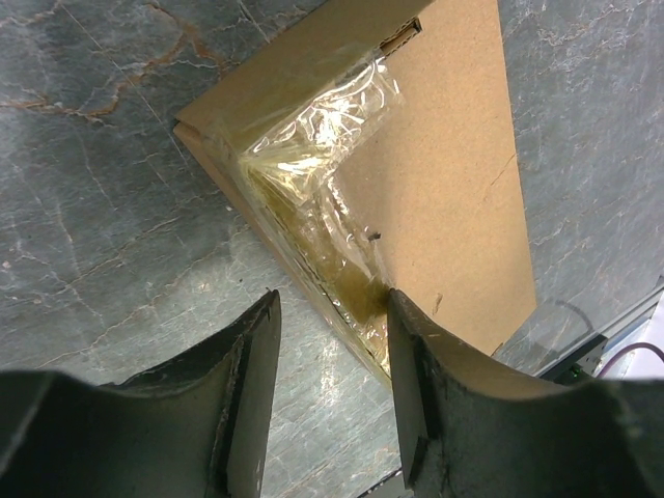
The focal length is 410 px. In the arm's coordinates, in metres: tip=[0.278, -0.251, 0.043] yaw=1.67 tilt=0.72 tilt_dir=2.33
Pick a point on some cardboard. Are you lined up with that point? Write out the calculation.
Cardboard: pixel (432, 184)
Spot straight below the gripper: (331, 303)
Gap right in the image ~ 0.031 m
Gap up in the image ~ 0.043 m
Image right, in the arm's axes = (cos(yaw), sin(yaw)) = (cos(1.67), sin(1.67)) = (-0.099, 0.995)
Image up, in the arm's axes = (-sin(yaw), cos(yaw)) = (-0.995, -0.099)
Move = gap right * image right + gap up * image up = 0.031 * (-0.099, 0.995) + 0.043 * (-0.995, -0.099) = (-0.046, 0.027) m
Goal = tip + move = (0.278, -0.251) + (-0.046, 0.027) = (0.232, -0.224) m
Length of the move = sqrt((-0.046)**2 + 0.027**2) = 0.053 m
Lined up (within 0.02 m)? 0.053 >= 0.02, so no
